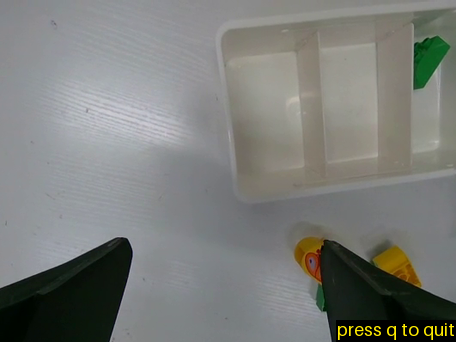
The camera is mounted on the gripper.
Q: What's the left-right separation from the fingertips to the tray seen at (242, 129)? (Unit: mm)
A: From here, 14 mm right.
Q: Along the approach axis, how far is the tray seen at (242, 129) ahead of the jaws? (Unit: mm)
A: Approximately 212 mm.
